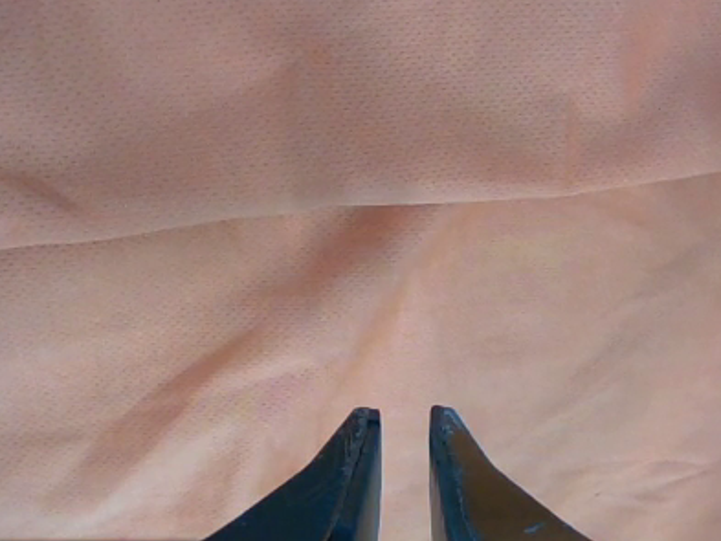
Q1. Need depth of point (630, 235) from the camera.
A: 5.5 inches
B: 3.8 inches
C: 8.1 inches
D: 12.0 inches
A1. C: 8.1 inches

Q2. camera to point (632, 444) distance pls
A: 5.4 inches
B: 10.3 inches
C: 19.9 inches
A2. B: 10.3 inches

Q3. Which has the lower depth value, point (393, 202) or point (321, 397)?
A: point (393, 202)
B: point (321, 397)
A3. A: point (393, 202)

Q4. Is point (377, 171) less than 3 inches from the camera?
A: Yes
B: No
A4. B: No

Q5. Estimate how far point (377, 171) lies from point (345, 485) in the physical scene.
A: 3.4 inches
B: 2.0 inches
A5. A: 3.4 inches

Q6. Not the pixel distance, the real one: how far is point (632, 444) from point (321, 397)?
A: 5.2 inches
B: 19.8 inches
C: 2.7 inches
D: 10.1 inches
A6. A: 5.2 inches

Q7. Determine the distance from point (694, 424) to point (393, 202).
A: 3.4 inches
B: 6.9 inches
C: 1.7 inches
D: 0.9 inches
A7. B: 6.9 inches

